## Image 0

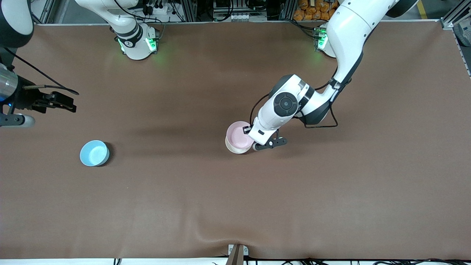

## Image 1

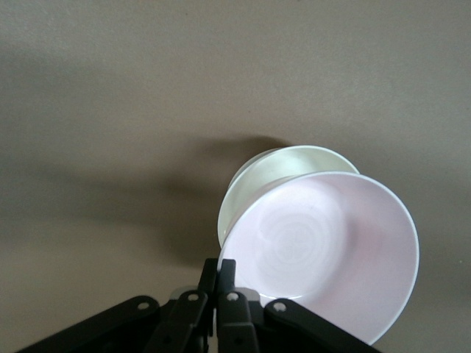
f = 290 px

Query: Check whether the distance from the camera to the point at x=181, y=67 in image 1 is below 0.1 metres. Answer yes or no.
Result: No
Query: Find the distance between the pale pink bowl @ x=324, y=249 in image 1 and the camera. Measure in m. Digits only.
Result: 0.209
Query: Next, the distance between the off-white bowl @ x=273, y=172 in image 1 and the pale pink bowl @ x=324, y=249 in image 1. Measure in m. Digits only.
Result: 0.071
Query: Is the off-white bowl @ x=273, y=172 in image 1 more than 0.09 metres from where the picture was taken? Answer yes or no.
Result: Yes
